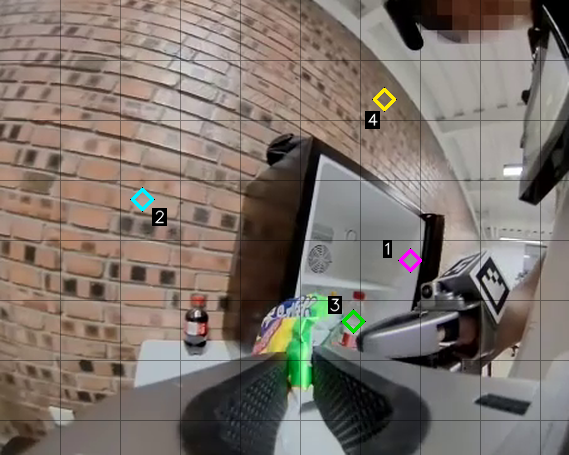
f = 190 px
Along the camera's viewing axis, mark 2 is 42.2 centimetres out.
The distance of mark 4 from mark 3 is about 123.8 centimetres.
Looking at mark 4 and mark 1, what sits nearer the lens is mark 1.
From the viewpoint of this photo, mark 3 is 43.2 centimetres away.
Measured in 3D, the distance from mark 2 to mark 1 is 71.5 centimetres.
